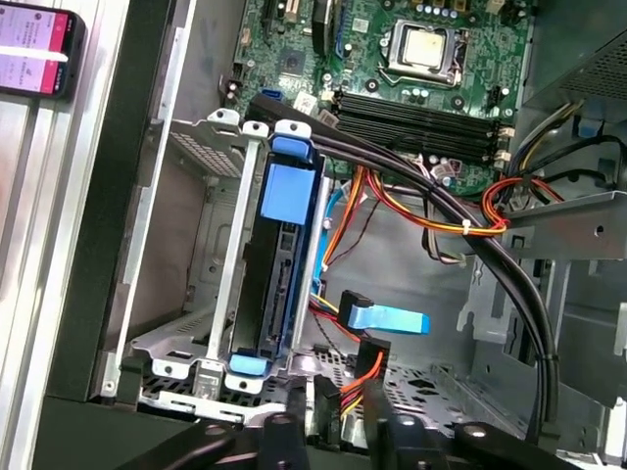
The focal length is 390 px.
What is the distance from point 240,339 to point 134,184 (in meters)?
0.086

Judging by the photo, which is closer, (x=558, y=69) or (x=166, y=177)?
(x=166, y=177)

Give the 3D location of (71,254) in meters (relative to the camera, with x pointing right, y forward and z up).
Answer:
(-0.215, 0.340, -0.013)

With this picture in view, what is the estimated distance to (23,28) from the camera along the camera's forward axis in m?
0.334

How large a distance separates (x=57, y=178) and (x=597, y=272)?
439mm

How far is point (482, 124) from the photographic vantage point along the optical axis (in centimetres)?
32.2

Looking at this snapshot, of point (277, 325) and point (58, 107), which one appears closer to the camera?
point (277, 325)

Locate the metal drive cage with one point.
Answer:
(221, 285)

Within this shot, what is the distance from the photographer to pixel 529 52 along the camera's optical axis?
0.337 m

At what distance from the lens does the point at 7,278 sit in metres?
0.340

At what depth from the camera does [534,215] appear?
0.264 metres

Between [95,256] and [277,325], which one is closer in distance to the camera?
[95,256]

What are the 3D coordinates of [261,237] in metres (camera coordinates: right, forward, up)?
(-0.025, 0.187, 0.001)

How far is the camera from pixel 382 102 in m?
0.323

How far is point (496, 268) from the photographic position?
0.236 meters

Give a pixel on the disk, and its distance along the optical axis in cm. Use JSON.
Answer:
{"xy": [285, 265], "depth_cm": 18.9}

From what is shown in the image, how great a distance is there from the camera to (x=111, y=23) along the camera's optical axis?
350mm

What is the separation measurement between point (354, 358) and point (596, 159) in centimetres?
27.4

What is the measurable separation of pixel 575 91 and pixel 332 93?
7.48 inches
